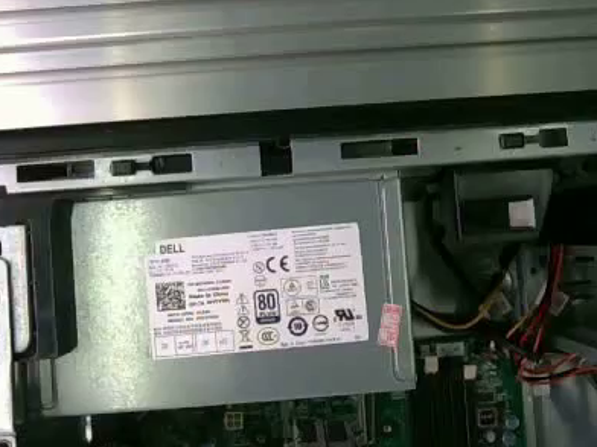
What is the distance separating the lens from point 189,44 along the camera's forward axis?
378 millimetres

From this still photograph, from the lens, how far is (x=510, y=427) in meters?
0.36

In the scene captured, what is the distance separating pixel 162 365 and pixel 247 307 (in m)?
0.04

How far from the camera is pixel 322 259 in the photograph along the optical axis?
0.714 feet

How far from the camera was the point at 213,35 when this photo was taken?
379mm

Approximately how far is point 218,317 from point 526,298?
22.5cm

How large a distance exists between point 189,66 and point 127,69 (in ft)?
0.13

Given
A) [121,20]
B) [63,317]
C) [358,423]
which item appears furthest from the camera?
[121,20]

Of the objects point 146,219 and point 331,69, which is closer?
point 146,219

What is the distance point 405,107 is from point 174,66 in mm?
212

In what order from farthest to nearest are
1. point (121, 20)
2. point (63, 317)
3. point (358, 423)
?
point (121, 20), point (358, 423), point (63, 317)

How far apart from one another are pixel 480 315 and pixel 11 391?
0.22m

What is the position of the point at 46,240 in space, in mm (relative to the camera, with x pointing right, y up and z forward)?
(-87, -6, 205)

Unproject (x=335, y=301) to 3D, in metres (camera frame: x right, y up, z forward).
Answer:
(0.013, -0.028, 0.218)

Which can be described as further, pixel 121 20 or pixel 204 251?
pixel 121 20

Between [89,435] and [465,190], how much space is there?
0.23m

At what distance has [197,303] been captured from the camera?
0.707 ft

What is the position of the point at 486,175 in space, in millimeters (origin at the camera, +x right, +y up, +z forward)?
(69, 18, 223)

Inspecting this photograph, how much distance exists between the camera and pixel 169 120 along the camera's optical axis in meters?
0.21

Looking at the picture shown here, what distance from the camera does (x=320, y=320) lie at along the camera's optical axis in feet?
0.71

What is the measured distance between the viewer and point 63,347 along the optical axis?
0.21 metres

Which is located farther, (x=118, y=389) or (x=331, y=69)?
(x=331, y=69)

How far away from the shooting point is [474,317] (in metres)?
0.32
